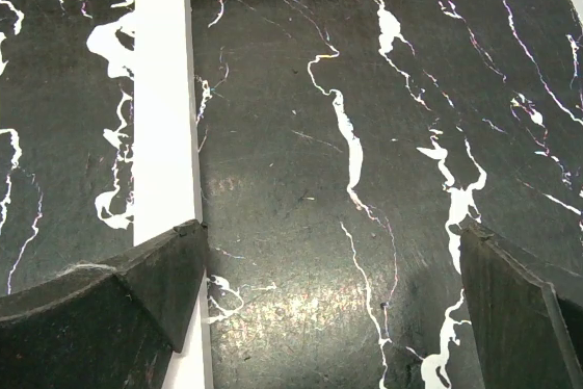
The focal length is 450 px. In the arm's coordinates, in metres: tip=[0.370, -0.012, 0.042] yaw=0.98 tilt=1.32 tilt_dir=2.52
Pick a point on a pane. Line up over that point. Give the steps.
Pane: at (23, 33)
Spot straight below the gripper: (323, 256)
Gap right in the picture ≈ -0.133 m
Gap up in the picture ≈ 0.095 m
Picture right, in the arm's axes = (cos(yaw), sin(yaw)) = (cos(0.98), sin(0.98)) = (0.557, 0.830)
Picture up, in the arm's axes = (-sin(yaw), cos(yaw)) = (-0.830, 0.557)
Move = gap right × picture right + gap up × picture up = -0.133 × (0.557, 0.830) + 0.095 × (-0.830, 0.557) = (-0.153, -0.057) m
New position = tip + move = (0.370, -0.012) + (-0.153, -0.057) = (0.217, -0.069) m
Distance to move = √((-0.153)² + (-0.057)²) = 0.163 m
Already lined up (within 0.02 m)? 0.163 ≥ 0.02, so no
